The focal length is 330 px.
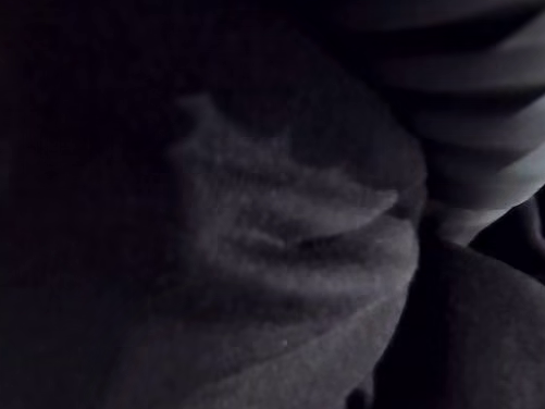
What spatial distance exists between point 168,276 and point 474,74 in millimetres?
63

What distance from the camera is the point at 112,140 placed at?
0.183 ft

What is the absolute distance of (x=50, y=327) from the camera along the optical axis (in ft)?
0.176

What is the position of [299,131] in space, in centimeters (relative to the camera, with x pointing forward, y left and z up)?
(6.3, -0.5, 1.4)

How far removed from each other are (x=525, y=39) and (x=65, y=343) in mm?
85

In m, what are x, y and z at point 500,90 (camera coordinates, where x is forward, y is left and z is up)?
(0.072, -0.053, 0.026)

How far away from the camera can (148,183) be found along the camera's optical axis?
57 mm

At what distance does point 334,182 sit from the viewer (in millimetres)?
66

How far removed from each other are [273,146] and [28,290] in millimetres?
45

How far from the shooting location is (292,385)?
63 millimetres

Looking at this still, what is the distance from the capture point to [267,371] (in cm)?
6.3

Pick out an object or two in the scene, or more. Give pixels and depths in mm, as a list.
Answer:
- dark fabric [264, 255]: 62 mm

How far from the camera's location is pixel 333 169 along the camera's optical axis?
65 millimetres

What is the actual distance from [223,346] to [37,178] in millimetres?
41

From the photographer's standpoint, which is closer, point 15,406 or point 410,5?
point 410,5

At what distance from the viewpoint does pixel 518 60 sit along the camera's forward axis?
0.164 feet
